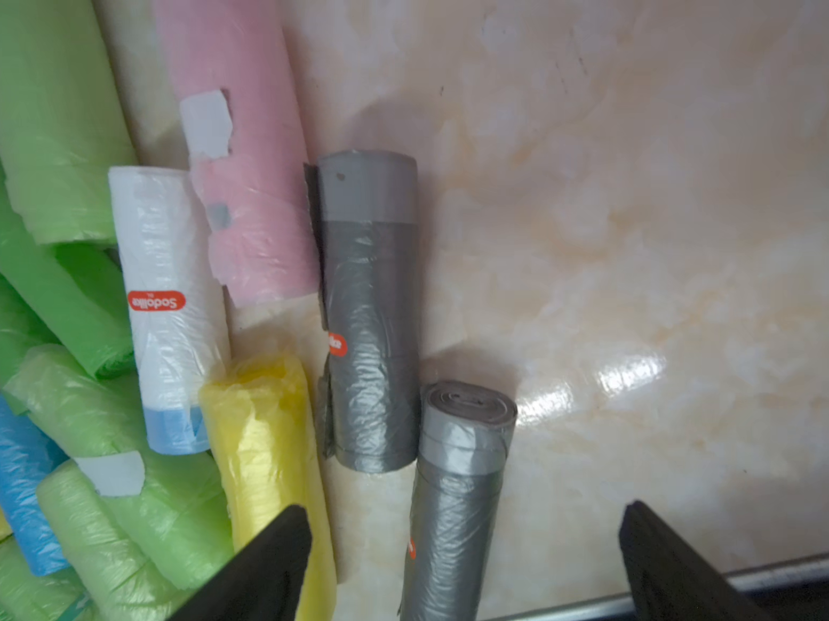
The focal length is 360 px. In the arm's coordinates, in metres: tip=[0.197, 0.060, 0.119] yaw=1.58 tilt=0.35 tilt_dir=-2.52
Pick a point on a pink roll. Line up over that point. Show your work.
Pink roll: pixel (223, 43)
Spot straight below the gripper: (501, 381)
Offset right in the picture ~ -0.110 m
Offset up in the picture ~ 0.143 m
Picture right, in the arm's axes = (cos(yaw), sin(yaw)) = (cos(1.58), sin(1.58)) = (-0.009, 1.000)
Picture up, in the arm's axes = (-sin(yaw), cos(yaw)) = (-1.000, -0.009)
Move = offset right * picture right + offset up * picture up = -0.110 * (-0.009, 1.000) + 0.143 * (-1.000, -0.009) = (-0.142, -0.111) m
Goal = tip + move = (0.197, 0.060) + (-0.142, -0.111) = (0.055, -0.051) m
Distance to move = sqrt((-0.142)**2 + (-0.111)**2) = 0.180 m
Lined up before moving (within 0.02 m)? 0.180 >= 0.02, so no
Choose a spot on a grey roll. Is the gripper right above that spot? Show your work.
Grey roll: pixel (468, 422)
Spot straight below the gripper: (501, 381)
Offset right in the picture ~ -0.011 m
Offset up in the picture ~ -0.008 m
Picture right, in the arm's axes = (cos(yaw), sin(yaw)) = (cos(1.58), sin(1.58)) = (-0.009, 1.000)
Picture up, in the arm's axes = (-sin(yaw), cos(yaw)) = (-1.000, -0.009)
Move = offset right * picture right + offset up * picture up = -0.011 * (-0.009, 1.000) + (-0.008) * (-1.000, -0.009) = (0.008, -0.011) m
Goal = tip + move = (0.197, 0.060) + (0.008, -0.011) = (0.205, 0.049) m
Distance to move = sqrt(0.008**2 + (-0.011)**2) = 0.014 m
Lined up (within 0.02 m)? 0.014 < 0.02, so yes
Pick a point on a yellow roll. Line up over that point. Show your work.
Yellow roll: pixel (258, 420)
Spot straight below the gripper: (501, 381)
Offset right in the picture ~ -0.120 m
Offset up in the picture ~ -0.014 m
Picture right, in the arm's axes = (cos(yaw), sin(yaw)) = (cos(1.58), sin(1.58)) = (-0.009, 1.000)
Picture up, in the arm's axes = (-sin(yaw), cos(yaw)) = (-1.000, -0.009)
Move = offset right * picture right + offset up * picture up = -0.120 * (-0.009, 1.000) + (-0.014) * (-1.000, -0.009) = (0.015, -0.120) m
Goal = tip + move = (0.197, 0.060) + (0.015, -0.120) = (0.212, -0.060) m
Distance to move = sqrt(0.015**2 + (-0.120)**2) = 0.121 m
Lined up before moving (within 0.02 m)? 0.121 >= 0.02, so no
